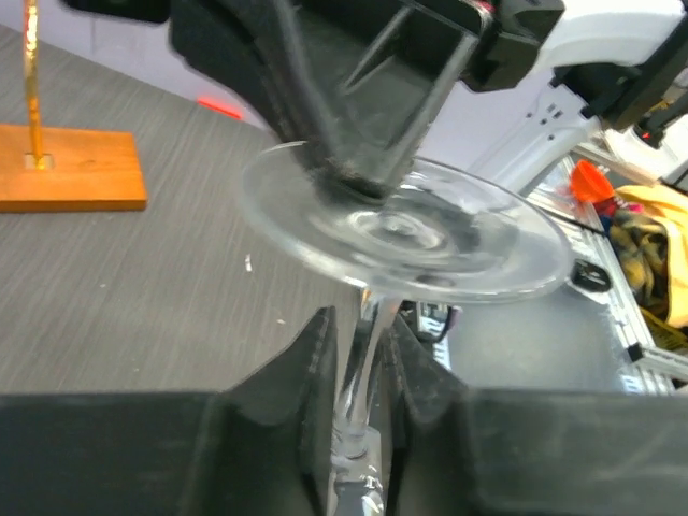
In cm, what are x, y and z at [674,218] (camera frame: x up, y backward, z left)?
(10.9, -123.8, -91.6)

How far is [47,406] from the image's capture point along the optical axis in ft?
0.112

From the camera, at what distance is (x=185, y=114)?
72.2 centimetres

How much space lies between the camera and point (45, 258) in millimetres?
493

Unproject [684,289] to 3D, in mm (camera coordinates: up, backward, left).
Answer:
(-76, -1076, -820)

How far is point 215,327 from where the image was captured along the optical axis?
519mm

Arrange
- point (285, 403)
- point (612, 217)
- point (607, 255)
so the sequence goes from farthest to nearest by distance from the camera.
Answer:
point (612, 217) → point (607, 255) → point (285, 403)

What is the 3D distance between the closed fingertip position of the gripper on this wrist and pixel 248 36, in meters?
0.096

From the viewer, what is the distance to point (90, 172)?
0.558 meters

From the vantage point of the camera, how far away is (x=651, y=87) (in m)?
0.411

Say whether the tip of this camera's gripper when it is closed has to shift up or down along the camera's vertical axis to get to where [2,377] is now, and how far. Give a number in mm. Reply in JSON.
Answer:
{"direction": "down", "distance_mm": 85}

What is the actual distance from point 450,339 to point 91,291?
1.468 feet

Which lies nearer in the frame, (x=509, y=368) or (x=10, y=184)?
(x=10, y=184)

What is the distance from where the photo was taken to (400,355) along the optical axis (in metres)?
0.100

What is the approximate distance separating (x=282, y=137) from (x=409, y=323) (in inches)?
20.54

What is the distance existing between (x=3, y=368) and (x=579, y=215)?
1059 millimetres

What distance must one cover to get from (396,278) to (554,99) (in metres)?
0.459

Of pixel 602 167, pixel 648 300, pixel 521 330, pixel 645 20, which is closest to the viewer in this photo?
pixel 645 20

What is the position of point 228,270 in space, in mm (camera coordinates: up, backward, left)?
(-15, -574, 140)

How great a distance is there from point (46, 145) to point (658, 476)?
65.9 centimetres

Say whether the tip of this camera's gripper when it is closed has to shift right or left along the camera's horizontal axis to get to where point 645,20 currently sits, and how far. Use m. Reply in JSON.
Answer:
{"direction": "right", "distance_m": 0.233}

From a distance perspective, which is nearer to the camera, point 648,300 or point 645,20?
point 645,20

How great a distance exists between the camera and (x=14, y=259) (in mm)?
479

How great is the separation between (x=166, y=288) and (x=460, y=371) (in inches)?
15.14

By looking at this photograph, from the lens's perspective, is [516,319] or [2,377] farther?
[516,319]

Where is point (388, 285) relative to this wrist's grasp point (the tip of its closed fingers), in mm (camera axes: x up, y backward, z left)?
(14, 63, -6)

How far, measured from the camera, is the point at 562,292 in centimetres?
82.7
